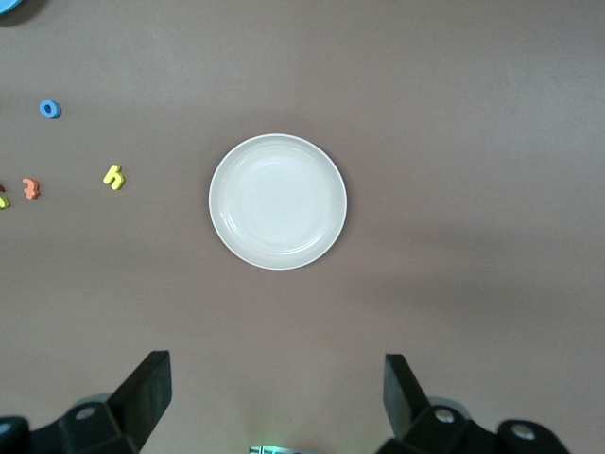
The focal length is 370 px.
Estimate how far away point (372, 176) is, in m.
0.535
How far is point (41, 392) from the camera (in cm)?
66.0
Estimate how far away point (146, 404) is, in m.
0.126
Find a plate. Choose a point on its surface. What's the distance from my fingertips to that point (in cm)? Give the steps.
Where the fingertips would meet: at (280, 361), depth ≈ 16.4 cm
Plate: at (278, 194), depth ≈ 54.3 cm
Forward = object depth - fingertip depth = 54.3 - 16.4 = 37.9 cm
Right of the fingertips ≈ -2.8 cm
Down from the fingertips ≈ -11.0 cm
Total distance = sqrt(forward^2 + right^2 + down^2) = sqrt(37.9^2 + (-2.8)^2 + (-11.0)^2) = 39.6 cm
